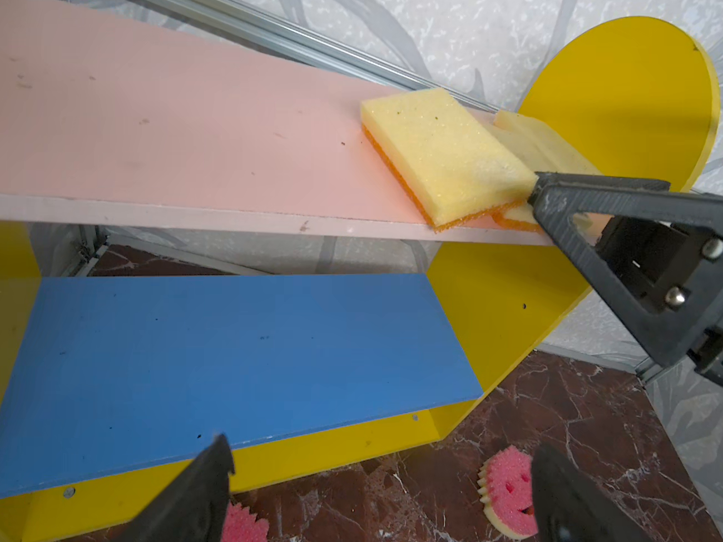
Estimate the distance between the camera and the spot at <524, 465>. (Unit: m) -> 0.564 metres
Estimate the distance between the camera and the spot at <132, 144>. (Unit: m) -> 0.187 metres
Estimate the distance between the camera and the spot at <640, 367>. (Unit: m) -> 0.875 metres
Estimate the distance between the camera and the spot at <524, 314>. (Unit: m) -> 0.431 metres
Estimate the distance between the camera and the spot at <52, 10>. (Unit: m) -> 0.248 metres
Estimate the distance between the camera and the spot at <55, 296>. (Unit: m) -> 0.406 metres
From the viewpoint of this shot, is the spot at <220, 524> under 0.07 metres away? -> no
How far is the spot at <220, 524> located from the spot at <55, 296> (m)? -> 0.423 metres
